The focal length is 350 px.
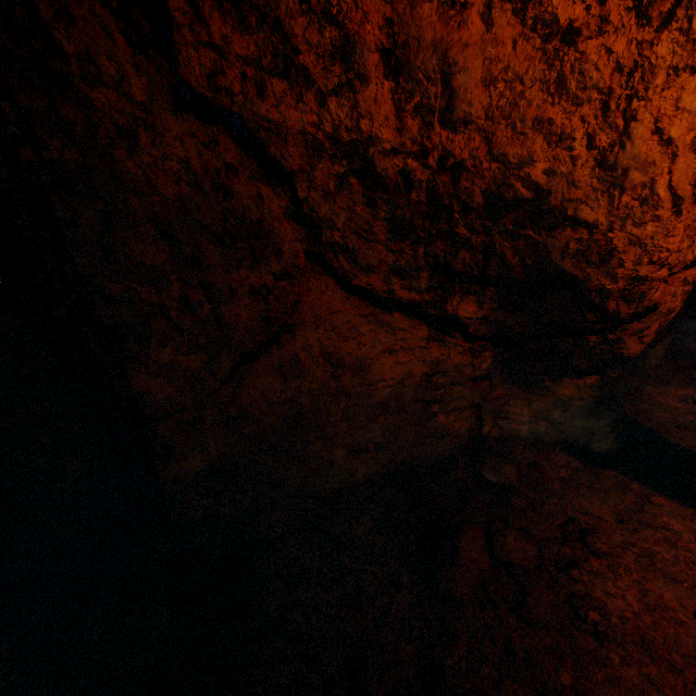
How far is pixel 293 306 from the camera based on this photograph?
200 cm

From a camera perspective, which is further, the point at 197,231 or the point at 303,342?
the point at 303,342

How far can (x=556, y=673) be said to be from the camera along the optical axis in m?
1.73

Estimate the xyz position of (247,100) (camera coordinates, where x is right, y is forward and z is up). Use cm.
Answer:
(-40, 140, 99)

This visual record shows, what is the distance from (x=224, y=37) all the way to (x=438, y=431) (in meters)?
2.64

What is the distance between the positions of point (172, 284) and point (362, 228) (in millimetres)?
1019

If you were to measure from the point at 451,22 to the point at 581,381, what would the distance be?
231 centimetres

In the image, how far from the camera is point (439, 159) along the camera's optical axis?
5.01 feet

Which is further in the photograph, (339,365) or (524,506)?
(524,506)

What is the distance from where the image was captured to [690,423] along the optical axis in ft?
10.1

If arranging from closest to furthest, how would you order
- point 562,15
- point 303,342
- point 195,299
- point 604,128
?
1. point 562,15
2. point 604,128
3. point 195,299
4. point 303,342

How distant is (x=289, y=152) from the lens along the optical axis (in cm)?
151

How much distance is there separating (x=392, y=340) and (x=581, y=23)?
1609mm

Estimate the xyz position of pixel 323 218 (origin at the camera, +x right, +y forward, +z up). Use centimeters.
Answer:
(-12, 171, 64)

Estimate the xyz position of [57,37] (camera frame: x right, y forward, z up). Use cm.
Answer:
(-105, 125, 112)

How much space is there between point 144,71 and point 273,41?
20.0 inches

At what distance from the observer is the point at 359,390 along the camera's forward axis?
2424mm

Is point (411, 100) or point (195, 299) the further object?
point (195, 299)

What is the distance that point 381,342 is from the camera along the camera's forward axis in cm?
227

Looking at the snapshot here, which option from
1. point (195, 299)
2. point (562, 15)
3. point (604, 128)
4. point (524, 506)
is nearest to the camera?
point (562, 15)

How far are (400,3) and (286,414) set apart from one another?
204 cm

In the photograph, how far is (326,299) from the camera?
80.5 inches

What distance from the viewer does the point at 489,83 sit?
134 cm
